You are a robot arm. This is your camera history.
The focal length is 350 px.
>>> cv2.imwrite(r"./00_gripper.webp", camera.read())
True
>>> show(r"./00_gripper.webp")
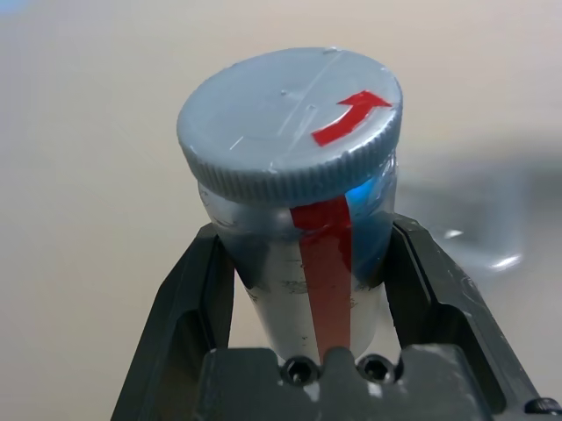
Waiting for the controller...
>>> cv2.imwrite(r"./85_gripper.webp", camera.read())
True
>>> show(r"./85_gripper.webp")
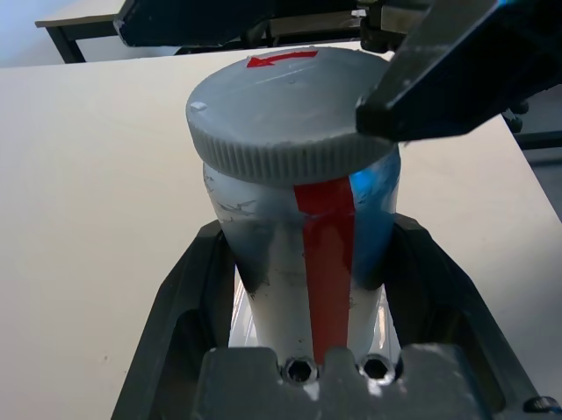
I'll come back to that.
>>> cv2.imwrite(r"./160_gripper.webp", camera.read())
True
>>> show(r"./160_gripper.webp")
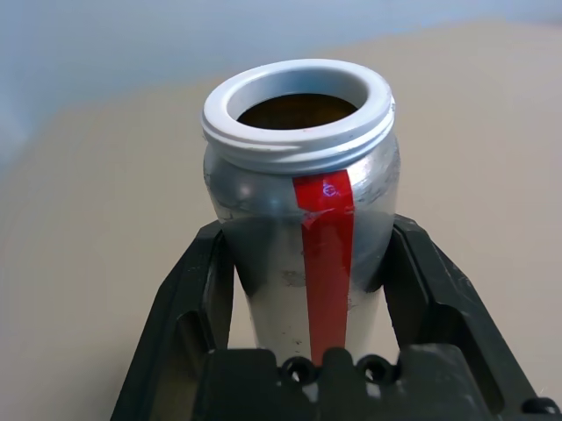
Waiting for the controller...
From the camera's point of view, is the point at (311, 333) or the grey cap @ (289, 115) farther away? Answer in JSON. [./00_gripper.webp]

{"value": "point at (311, 333)"}

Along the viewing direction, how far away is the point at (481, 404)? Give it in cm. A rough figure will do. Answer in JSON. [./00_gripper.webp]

{"value_cm": 5}

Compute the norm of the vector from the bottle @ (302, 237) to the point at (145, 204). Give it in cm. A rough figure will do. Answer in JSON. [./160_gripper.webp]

{"value_cm": 29}

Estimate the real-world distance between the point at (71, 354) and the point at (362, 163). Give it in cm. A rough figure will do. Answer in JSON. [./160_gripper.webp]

{"value_cm": 24}

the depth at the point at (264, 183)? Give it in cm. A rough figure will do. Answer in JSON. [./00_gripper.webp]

{"value_cm": 7}

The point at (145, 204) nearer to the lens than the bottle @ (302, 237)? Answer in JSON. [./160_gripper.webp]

{"value": false}

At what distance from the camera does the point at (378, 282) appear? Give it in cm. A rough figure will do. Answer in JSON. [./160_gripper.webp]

{"value_cm": 11}

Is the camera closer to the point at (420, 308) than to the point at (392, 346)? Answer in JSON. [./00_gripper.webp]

{"value": true}

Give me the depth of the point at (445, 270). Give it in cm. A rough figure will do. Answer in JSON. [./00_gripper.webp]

{"value_cm": 9}

